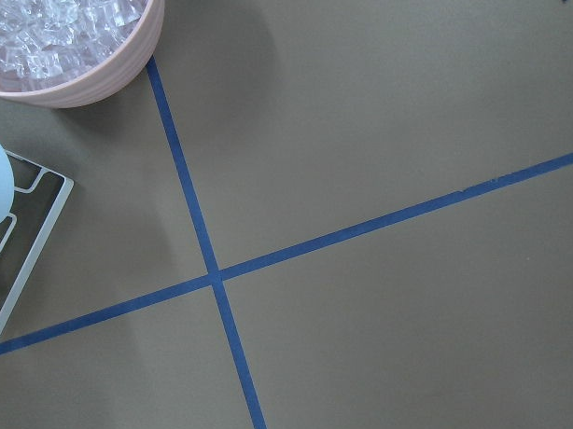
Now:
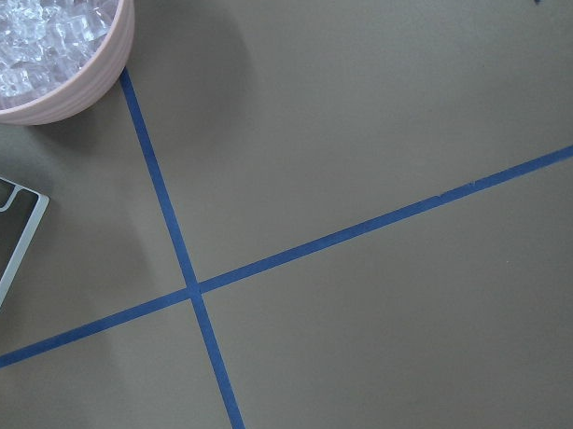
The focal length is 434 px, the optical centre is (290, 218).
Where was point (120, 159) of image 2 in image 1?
[145, 144]
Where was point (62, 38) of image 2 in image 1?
[94, 22]
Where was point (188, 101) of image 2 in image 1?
[214, 89]
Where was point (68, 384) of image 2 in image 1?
[88, 366]
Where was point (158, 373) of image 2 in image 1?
[177, 358]
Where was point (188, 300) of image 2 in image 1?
[210, 287]
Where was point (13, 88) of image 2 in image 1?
[44, 70]
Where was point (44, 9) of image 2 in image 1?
out of view
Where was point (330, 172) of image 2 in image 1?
[354, 164]
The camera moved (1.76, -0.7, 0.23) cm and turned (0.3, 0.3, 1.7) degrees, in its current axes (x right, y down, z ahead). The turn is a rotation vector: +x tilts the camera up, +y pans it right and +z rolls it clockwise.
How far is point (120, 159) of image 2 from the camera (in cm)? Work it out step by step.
In image 1: (145, 144)
Lens distortion: small
With the camera's turn undone = (145, 144) rotated by (-0.3, -0.3, -1.7) degrees = (140, 151)
Disparity in x = 140 - 120 = 20 px
Pixels from centre = 140 - 290 = -150 px
Depth = (focal length · move right - pixels from centre · move ahead) / disparity = (434 · 1.76 - (-150) · 0.23) / 20 = (763.84 - (-34.5)) / 20 = 798.34 / 20 = 39.9 cm
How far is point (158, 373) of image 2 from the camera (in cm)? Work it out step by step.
In image 1: (177, 358)
Lens distortion: small
With the camera's turn undone = (177, 358) rotated by (-0.3, -0.3, -1.7) degrees = (179, 364)
Disparity in x = 179 - 158 = 21 px
Pixels from centre = 179 - 290 = -111 px
Depth = (focal length · move right - pixels from centre · move ahead) / disparity = (434 · 1.76 - (-111) · 0.23) / 21 = (763.84 - (-25.53)) / 21 = 789.37 / 21 = 37.6 cm
